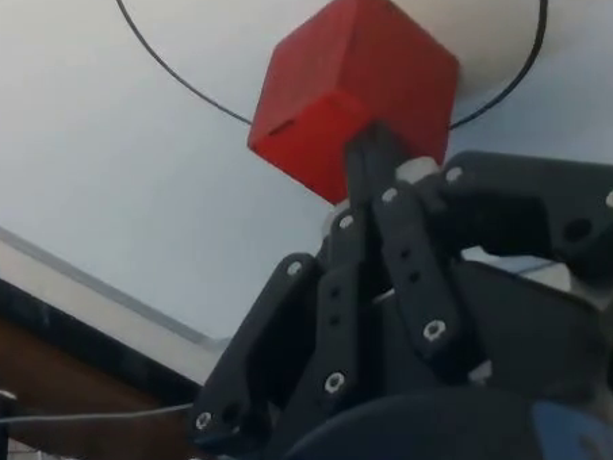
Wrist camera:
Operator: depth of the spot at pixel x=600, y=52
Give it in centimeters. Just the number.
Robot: 29.1
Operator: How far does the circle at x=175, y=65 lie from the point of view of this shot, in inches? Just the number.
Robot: 13.5
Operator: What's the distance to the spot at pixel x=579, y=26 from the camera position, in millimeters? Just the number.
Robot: 284
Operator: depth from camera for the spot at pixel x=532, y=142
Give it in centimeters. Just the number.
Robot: 33.7
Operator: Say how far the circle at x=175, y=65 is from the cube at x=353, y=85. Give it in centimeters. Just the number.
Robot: 11.1
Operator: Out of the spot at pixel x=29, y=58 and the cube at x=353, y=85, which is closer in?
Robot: cube at x=353, y=85
